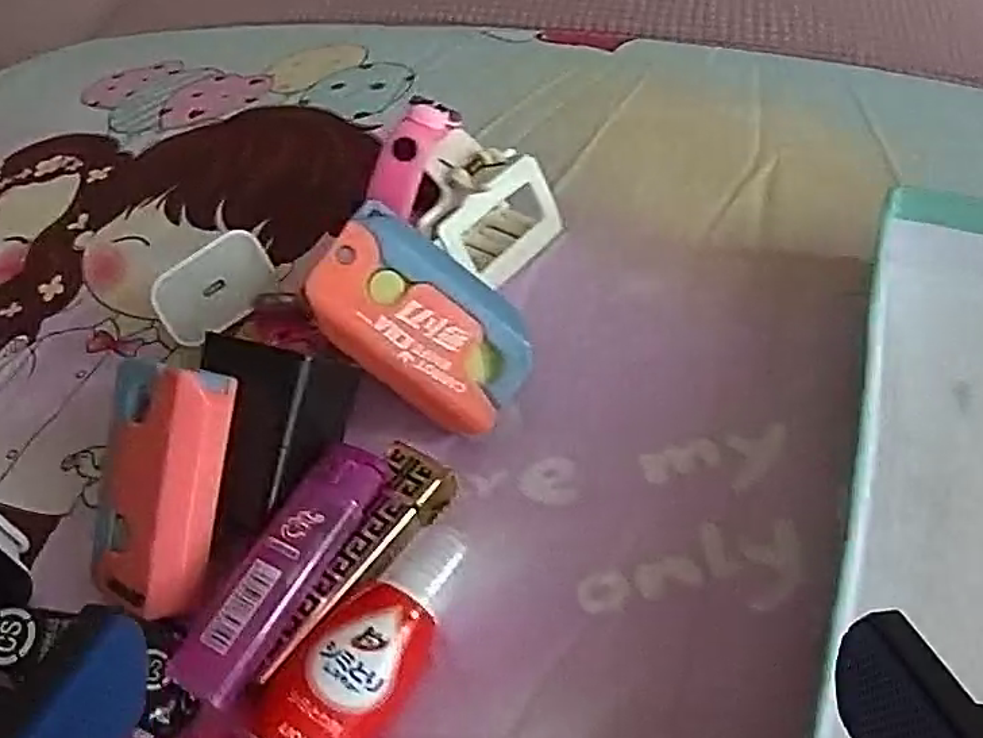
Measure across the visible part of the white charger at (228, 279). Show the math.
Actual span ≈ 4.4 cm
Edge pixels: (159, 326), (266, 254)
Span in pixels = √((266 − 159)² + (326 − 254)²) = 129 px
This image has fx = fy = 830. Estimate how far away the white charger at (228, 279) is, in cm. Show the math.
Distance = focal length × actual span / span in pixels = 830 × 4.4 / 129 = 28.3 cm
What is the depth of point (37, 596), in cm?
23.0
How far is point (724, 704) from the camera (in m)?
0.185
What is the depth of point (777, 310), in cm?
26.8
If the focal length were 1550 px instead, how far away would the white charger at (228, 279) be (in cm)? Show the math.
Distance = focal length × actual span / span in pixels = 1550 × 4.4 / 129 = 52.9 cm
